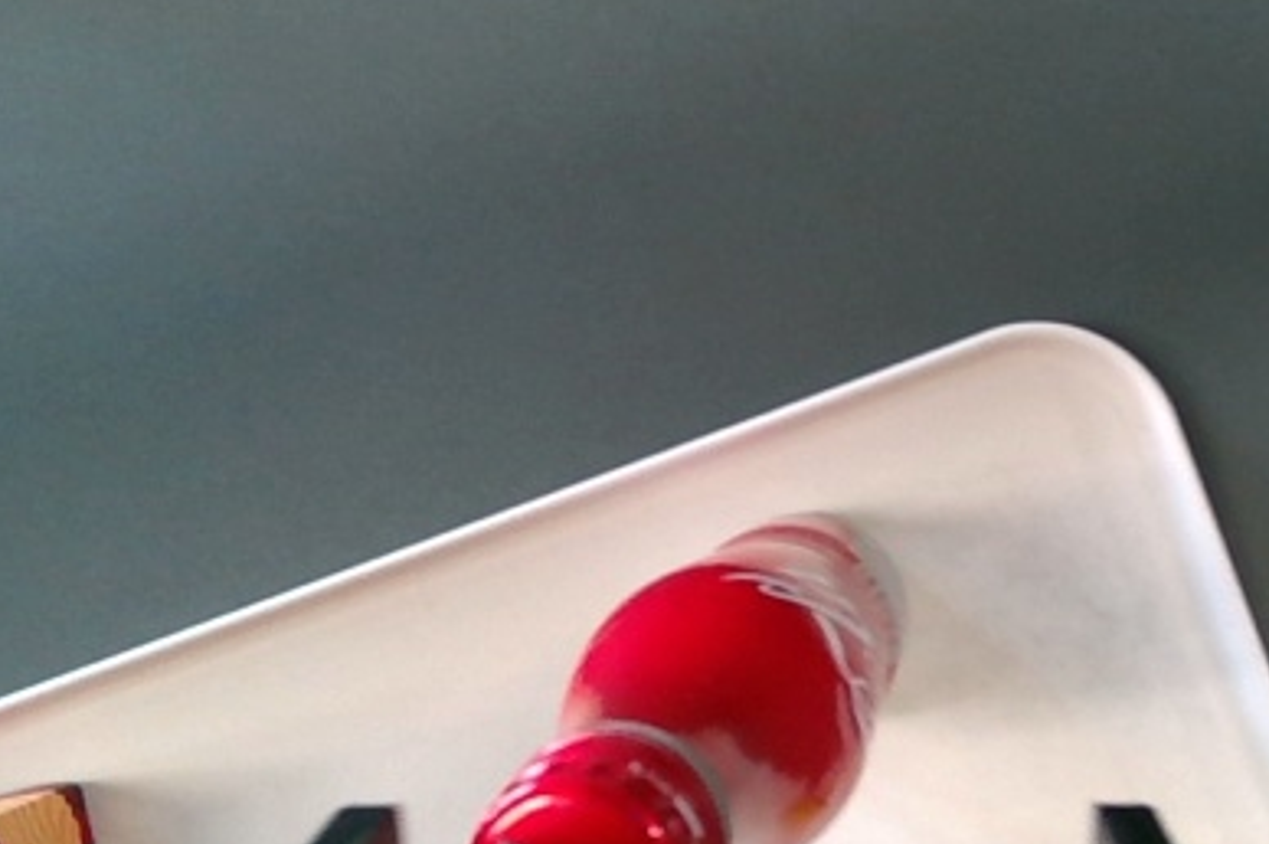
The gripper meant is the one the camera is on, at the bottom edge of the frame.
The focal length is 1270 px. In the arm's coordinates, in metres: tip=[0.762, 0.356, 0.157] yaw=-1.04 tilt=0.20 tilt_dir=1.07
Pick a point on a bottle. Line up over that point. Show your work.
Bottle: at (704, 747)
Where the gripper would land: (734, 836)
Offset right in the picture ≈ -0.006 m
Offset up in the picture ≈ 0.008 m
Picture right, in the arm's axes = (cos(yaw), sin(yaw)) = (cos(-1.04), sin(-1.04)) = (0.506, -0.862)
Picture up, in the arm's axes = (-sin(yaw), cos(yaw)) = (0.862, 0.506)
Move = offset right × picture right + offset up × picture up = -0.006 × (0.506, -0.862) + 0.008 × (0.862, 0.506) = (0.004, 0.009) m
New position = tip + move = (0.762, 0.356) + (0.004, 0.009) = (0.766, 0.365) m
Length of the move = √(0.004² + 0.009²) = 0.010 m
Already lined up (within 0.02 m)? 0.010 < 0.02, so yes
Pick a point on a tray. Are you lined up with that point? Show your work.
Tray: at (1061, 603)
Where the gripper would land: (734, 836)
Offset right in the picture ≈ 0.053 m
Offset up in the picture ≈ 0.009 m
Picture right, in the arm's axes = (cos(yaw), sin(yaw)) = (cos(-1.04), sin(-1.04)) = (0.506, -0.862)
Picture up, in the arm's axes = (-sin(yaw), cos(yaw)) = (0.862, 0.506)
Move = offset right × picture right + offset up × picture up = 0.053 × (0.506, -0.862) + 0.009 × (0.862, 0.506) = (0.035, -0.041) m
New position = tip + move = (0.762, 0.356) + (0.035, -0.041) = (0.797, 0.315) m
Length of the move = √(0.035² + (-0.041)²) = 0.054 m
Lined up (within 0.02 m)? 0.054 ≥ 0.02, so no
